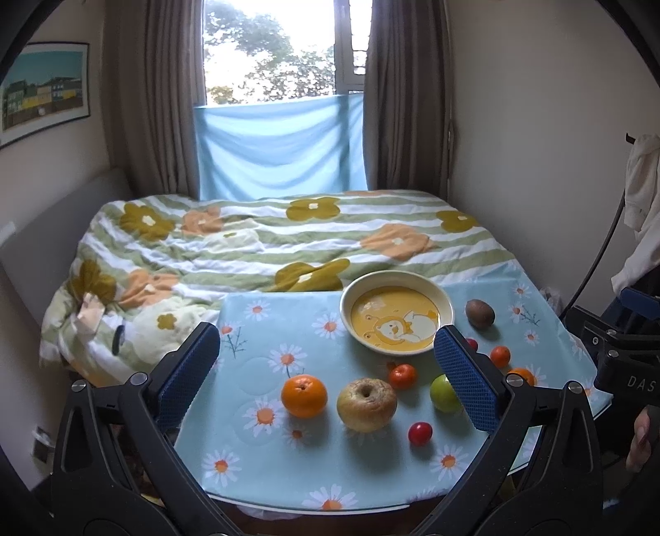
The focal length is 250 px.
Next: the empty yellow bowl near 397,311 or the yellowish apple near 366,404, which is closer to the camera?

Should be the yellowish apple.

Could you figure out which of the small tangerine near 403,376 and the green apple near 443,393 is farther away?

The small tangerine is deeper.

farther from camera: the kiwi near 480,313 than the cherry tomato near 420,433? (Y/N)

Y.

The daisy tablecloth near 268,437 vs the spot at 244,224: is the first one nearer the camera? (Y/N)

Y.

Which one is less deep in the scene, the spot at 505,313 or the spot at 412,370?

The spot at 412,370 is the nearer one.

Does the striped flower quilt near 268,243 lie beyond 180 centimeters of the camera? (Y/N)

N.

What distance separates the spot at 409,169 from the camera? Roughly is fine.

Depth: 153 centimeters.

